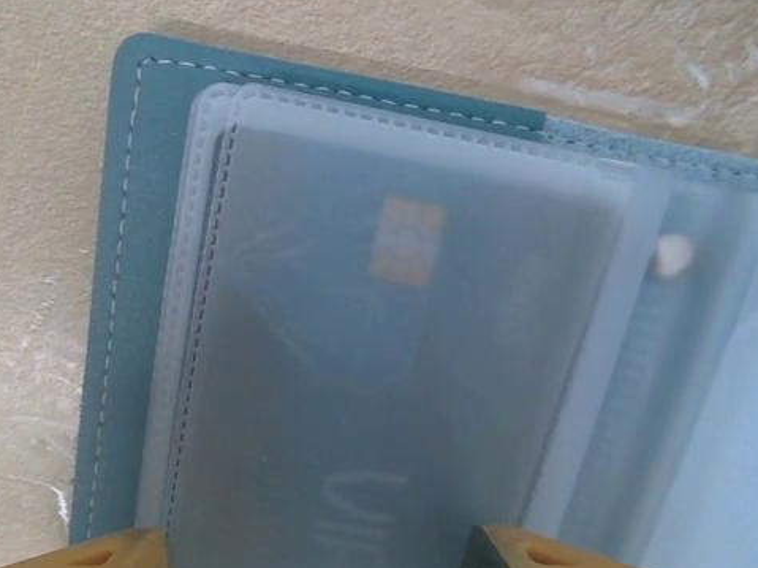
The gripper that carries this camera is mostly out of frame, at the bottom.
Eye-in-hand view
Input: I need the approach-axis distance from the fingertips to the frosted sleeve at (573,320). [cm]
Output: Approx. 1.3 cm.
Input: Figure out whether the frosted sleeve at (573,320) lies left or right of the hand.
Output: I'd say right.
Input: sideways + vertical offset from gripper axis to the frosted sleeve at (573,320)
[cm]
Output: The in-plane displacement from the gripper axis to the frosted sleeve at (573,320) amounts to 3.7 cm to the right and 3.3 cm up.
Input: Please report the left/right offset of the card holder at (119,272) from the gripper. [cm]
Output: Roughly 3.0 cm to the left for the card holder at (119,272).
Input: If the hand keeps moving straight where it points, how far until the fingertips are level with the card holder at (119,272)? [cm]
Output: 1.8 cm.
